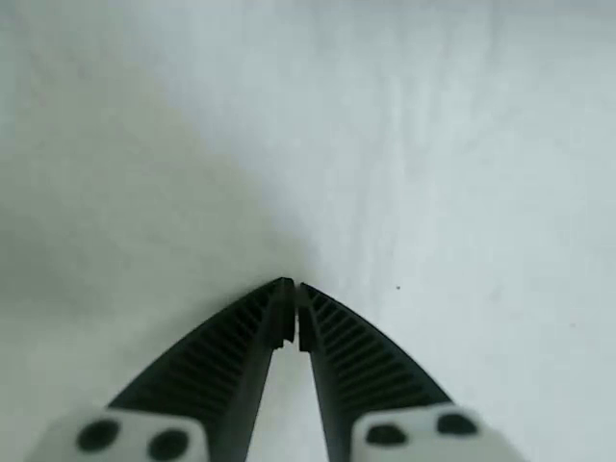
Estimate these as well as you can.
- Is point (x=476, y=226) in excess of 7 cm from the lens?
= Yes
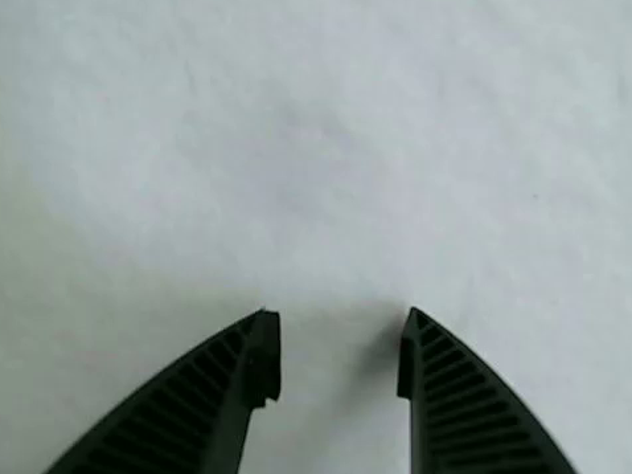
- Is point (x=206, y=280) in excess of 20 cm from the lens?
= No
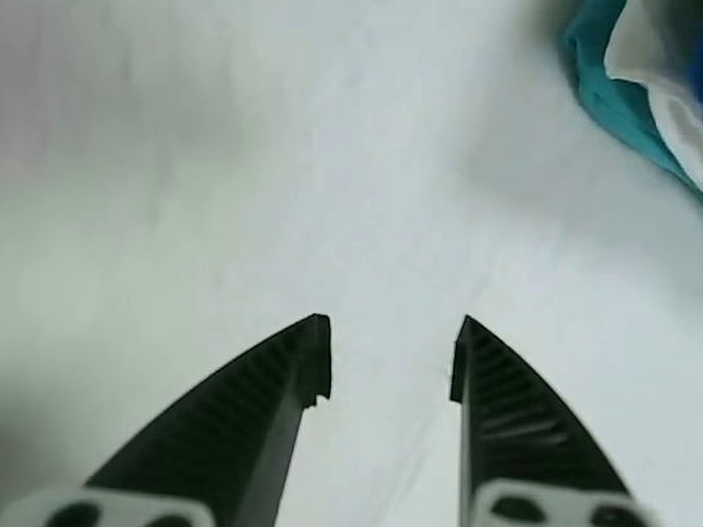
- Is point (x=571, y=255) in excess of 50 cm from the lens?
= No
